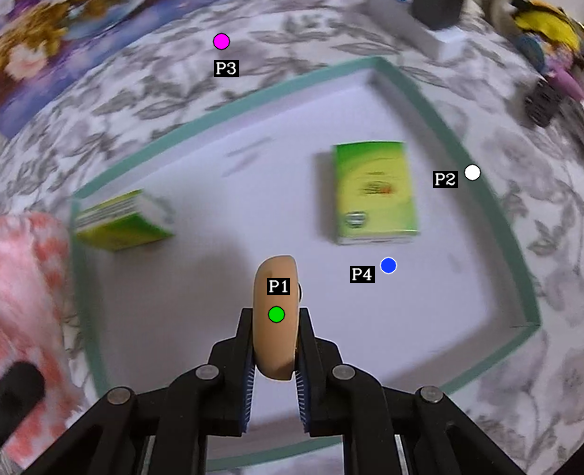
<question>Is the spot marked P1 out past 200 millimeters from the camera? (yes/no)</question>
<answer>no</answer>
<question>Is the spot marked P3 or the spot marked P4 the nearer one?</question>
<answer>the spot marked P4</answer>
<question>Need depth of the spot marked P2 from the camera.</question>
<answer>about 164 millimeters</answer>
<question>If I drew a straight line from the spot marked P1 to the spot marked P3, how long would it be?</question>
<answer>about 317 millimeters</answer>
